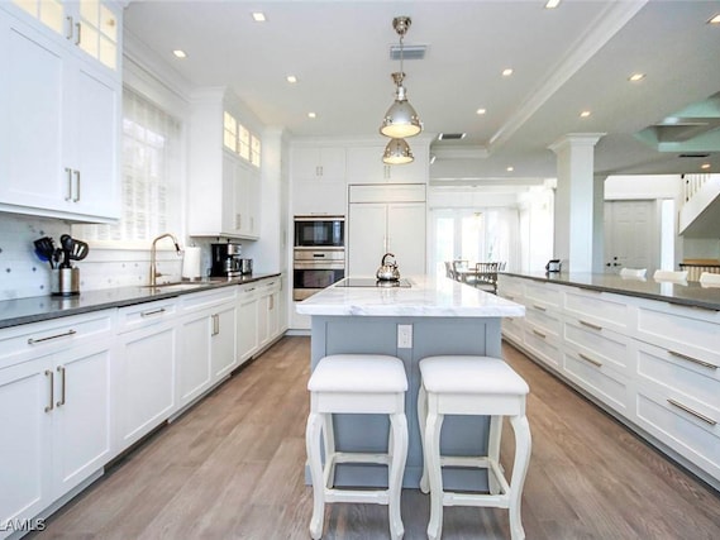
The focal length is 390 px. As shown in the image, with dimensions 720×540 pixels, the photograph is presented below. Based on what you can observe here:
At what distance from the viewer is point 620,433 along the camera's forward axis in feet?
8.14

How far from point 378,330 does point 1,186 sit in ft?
5.76

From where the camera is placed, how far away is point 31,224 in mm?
2125

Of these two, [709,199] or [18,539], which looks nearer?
[18,539]

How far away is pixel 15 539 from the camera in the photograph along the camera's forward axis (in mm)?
1471

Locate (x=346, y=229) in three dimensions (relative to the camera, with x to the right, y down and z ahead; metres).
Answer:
(-0.19, -0.56, 5.38)

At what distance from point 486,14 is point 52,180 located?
2.77m

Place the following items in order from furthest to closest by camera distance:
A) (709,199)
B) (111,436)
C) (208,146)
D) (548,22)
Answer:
(709,199) → (208,146) → (548,22) → (111,436)

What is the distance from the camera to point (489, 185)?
8.73m

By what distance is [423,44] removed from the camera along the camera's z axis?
2967 millimetres

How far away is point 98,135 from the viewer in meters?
2.17

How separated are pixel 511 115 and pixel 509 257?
6.34 m

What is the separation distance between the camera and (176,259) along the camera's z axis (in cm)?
362

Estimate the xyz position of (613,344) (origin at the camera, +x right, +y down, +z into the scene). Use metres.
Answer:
(1.75, 0.52, 2.65)

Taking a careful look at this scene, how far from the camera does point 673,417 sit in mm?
2077

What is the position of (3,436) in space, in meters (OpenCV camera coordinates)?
(-1.28, 0.60, 1.40)

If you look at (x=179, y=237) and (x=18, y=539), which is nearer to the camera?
(x=18, y=539)

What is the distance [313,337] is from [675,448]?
2019mm

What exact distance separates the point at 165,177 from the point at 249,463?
265 cm

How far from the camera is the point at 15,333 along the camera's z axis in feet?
4.72

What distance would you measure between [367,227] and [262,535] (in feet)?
13.7

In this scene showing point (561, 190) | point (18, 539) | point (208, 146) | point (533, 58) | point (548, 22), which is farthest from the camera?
point (561, 190)
